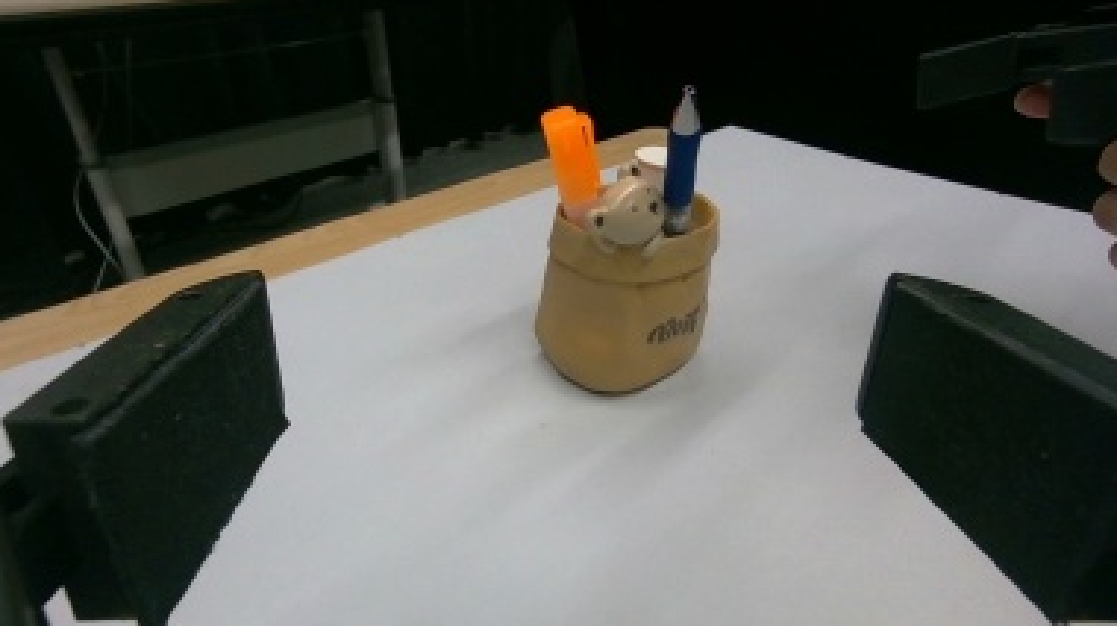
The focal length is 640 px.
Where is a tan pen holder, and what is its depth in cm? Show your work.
Location: (624, 295)
Endpoints: (545, 277), (708, 303)
Size in the image = sqrt((708 - 545)^2 + (303 - 277)^2) = 165 px
True size: about 7.7 cm
Distance from the camera = focal length * true size / size in the image = 640 * 7.7 / 165 = 29.9 cm
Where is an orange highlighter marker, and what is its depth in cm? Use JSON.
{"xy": [562, 121], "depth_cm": 26.4}
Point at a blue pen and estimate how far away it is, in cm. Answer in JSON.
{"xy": [686, 124], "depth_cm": 22.7}
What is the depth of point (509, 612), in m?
0.21
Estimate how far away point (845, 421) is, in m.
0.29
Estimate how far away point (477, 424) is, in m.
0.29
